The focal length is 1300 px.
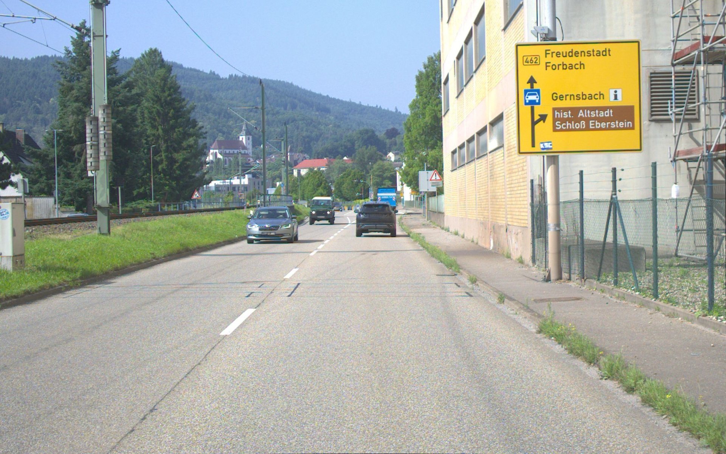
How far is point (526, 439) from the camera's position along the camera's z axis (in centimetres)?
876

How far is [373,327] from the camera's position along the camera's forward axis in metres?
16.6

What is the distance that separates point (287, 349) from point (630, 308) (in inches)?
232

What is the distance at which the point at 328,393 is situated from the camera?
1087 centimetres

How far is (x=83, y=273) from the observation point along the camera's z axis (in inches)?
987

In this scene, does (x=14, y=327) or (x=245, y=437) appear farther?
(x=14, y=327)

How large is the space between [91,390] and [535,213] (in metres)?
19.6

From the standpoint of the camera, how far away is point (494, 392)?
10905mm

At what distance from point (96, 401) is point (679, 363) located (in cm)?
525

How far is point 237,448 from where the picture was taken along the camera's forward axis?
828cm

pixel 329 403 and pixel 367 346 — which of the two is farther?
pixel 367 346

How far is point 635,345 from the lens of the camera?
1335 cm

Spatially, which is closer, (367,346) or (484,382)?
(484,382)

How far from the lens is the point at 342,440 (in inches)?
342

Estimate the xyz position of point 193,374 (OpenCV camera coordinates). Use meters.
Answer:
(-1.54, 1.40, 11.96)

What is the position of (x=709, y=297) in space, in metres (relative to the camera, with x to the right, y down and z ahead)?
(4.47, 0.95, 16.61)

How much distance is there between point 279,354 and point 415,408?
3774 mm

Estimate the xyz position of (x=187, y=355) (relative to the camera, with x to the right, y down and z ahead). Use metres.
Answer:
(-1.80, 1.37, 13.45)

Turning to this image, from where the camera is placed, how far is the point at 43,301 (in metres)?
20.8

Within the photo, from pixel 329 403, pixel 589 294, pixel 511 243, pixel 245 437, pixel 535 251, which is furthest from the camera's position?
pixel 511 243

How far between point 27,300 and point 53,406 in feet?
33.9

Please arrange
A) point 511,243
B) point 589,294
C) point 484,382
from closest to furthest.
1. point 484,382
2. point 589,294
3. point 511,243

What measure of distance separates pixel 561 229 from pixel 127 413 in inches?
770
